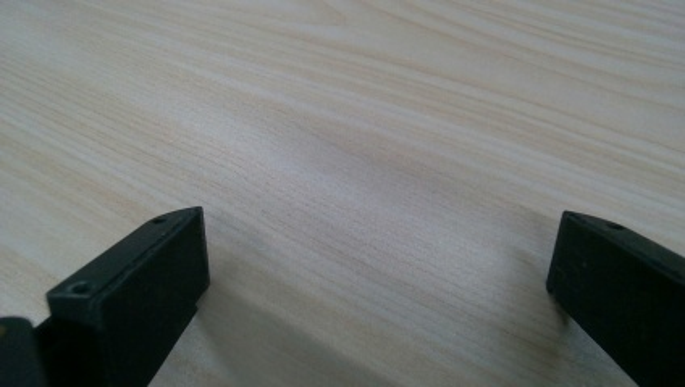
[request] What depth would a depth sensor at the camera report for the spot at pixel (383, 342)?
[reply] 0.120 meters
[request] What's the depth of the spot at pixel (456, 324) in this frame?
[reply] 0.122 meters
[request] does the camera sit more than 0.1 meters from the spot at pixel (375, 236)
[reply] Yep
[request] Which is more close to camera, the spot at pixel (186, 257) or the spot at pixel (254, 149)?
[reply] The spot at pixel (186, 257)
